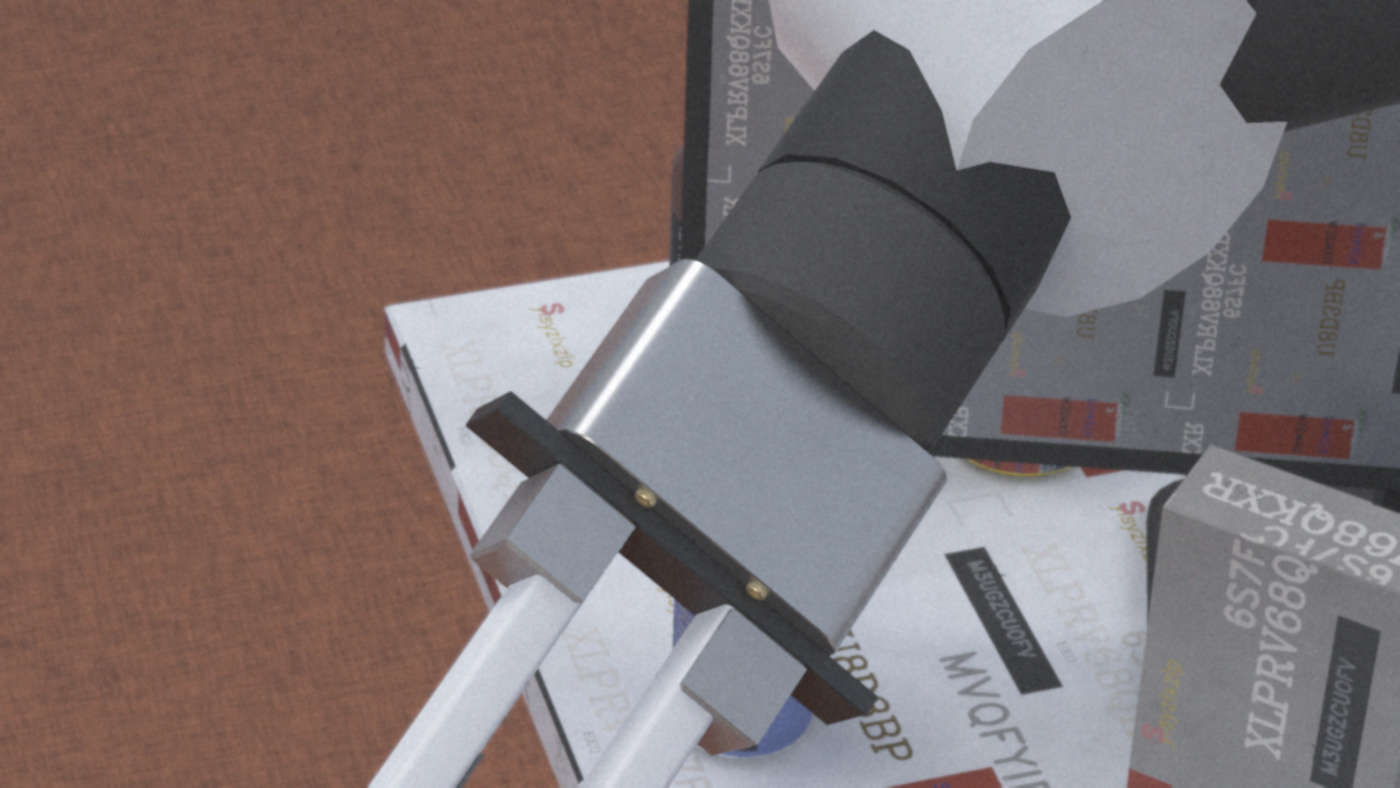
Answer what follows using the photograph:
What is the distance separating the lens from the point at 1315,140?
1.36 metres

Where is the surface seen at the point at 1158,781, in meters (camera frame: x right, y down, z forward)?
(0.161, 0.136, 1.366)

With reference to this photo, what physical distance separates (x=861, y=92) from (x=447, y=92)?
8.319ft

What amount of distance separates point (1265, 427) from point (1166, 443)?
37 millimetres

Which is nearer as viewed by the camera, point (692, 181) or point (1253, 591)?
point (1253, 591)

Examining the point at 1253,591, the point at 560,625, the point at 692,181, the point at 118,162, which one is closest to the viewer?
the point at 560,625

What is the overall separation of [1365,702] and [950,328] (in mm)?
441

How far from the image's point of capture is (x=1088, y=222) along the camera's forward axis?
3.083ft

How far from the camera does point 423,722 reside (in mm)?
866

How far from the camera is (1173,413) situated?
4.716ft

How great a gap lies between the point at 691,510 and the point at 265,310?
232.4cm

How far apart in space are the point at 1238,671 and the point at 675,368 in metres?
0.48

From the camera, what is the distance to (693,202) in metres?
1.40

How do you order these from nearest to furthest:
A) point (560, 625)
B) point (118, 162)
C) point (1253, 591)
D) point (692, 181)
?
point (560, 625)
point (1253, 591)
point (692, 181)
point (118, 162)

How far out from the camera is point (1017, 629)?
150.6cm

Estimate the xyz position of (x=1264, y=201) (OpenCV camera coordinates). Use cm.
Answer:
(19.9, -6.8, 137.7)

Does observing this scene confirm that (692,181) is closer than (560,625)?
No

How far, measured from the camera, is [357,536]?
2959 millimetres

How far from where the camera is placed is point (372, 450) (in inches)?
119.73

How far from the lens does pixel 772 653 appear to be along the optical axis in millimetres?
893

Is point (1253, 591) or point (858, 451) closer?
point (858, 451)

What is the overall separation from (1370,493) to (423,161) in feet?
6.17

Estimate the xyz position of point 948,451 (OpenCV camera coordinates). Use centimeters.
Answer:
(9.3, 2.2, 145.8)
